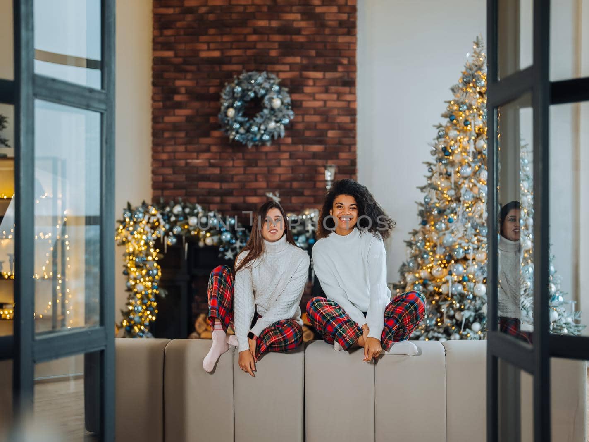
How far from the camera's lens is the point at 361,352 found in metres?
2.16

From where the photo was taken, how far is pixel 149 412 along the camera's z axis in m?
2.14

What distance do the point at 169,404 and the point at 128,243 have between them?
92.7 inches

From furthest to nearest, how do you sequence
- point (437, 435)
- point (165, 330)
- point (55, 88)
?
1. point (165, 330)
2. point (437, 435)
3. point (55, 88)

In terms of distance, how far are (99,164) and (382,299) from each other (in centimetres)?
127

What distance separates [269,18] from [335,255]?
332 centimetres

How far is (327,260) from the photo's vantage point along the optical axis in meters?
2.46

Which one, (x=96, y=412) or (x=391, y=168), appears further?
(x=391, y=168)

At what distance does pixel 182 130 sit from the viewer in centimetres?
509

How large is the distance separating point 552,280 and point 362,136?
12.5 ft

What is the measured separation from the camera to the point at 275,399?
2.14m

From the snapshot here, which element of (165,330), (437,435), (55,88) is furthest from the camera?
(165,330)

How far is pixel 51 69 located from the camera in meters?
1.51

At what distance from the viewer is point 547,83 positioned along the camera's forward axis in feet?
4.42

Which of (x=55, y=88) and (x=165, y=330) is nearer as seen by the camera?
(x=55, y=88)

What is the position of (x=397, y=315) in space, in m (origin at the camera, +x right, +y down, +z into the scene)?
(0.43, 0.40, 2.19)

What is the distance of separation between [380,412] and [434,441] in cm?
24

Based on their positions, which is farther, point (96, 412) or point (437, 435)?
point (437, 435)

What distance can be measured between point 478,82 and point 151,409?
9.22ft

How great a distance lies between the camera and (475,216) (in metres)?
3.36

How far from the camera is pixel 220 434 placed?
213 centimetres

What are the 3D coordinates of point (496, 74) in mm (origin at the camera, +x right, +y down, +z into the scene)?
(619, -450, 1605)

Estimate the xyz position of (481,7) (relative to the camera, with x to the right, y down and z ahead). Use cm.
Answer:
(181, -206, 506)
